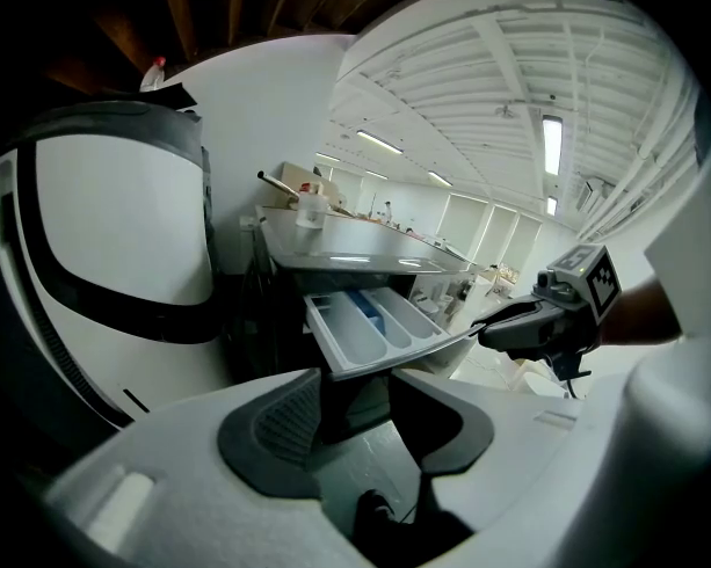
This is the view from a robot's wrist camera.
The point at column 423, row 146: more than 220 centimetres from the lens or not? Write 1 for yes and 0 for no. 1
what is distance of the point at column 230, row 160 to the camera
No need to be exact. around 98 centimetres
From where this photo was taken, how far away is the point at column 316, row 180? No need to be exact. around 140 centimetres
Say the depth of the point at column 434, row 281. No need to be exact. around 31 centimetres
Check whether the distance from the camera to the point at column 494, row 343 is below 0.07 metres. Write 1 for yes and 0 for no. 0
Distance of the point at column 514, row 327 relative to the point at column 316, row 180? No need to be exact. around 166 centimetres
